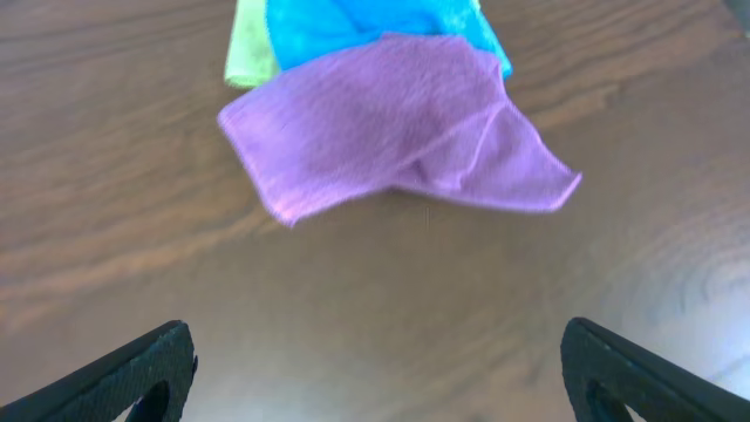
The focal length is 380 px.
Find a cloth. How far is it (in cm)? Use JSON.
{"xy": [358, 127], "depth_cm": 27.1}
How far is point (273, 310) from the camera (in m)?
0.280
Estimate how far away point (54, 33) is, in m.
0.320
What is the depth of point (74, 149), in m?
0.298
